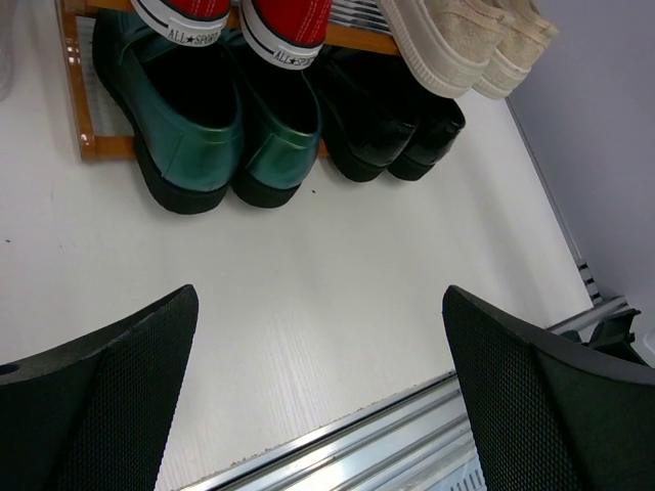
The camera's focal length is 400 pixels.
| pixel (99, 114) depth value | 39.0 cm |
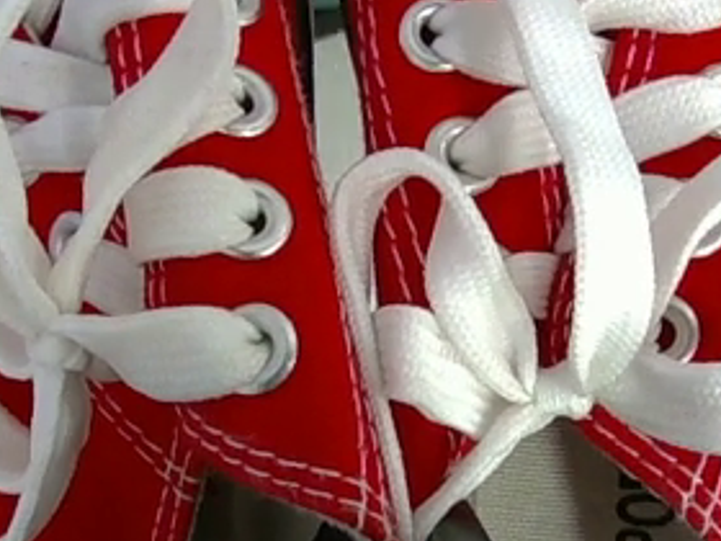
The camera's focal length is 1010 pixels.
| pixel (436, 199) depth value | 11.4 cm |
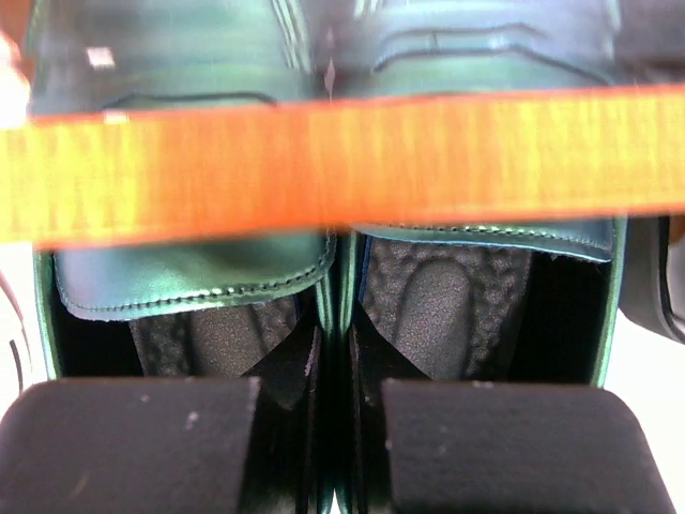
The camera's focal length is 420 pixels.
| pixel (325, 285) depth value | 10.8 cm |
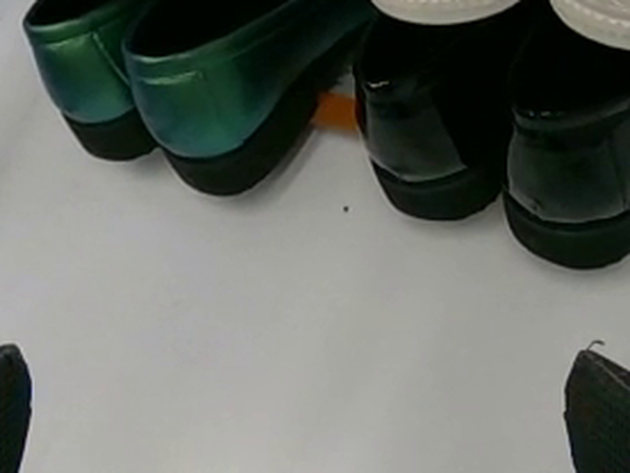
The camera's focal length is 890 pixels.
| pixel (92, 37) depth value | 50.9 cm |
